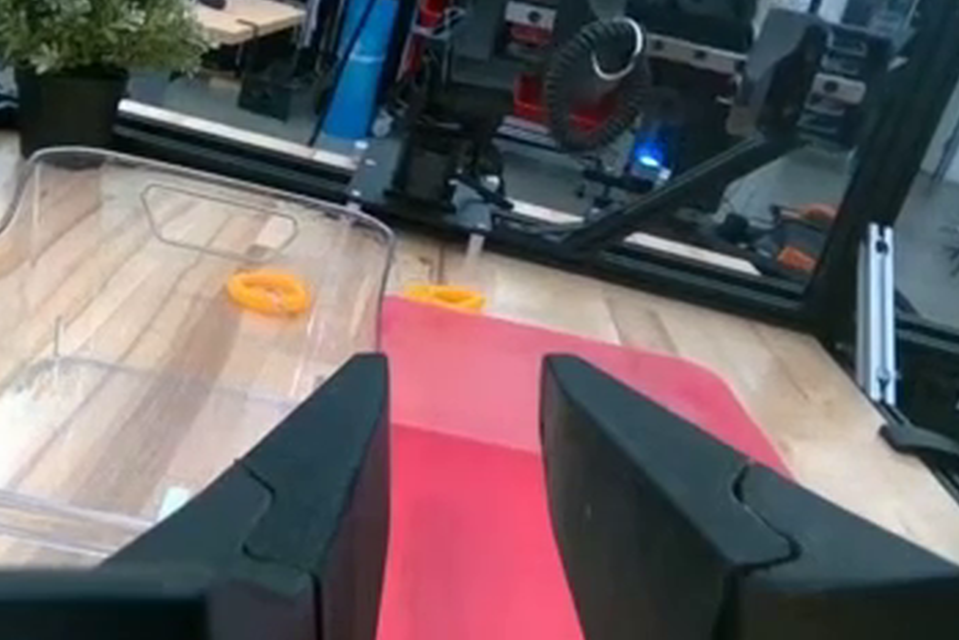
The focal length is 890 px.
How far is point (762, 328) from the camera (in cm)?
79.4
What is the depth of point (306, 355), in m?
0.517
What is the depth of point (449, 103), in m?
0.737
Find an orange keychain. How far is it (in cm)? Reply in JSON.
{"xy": [267, 292], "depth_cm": 57.4}
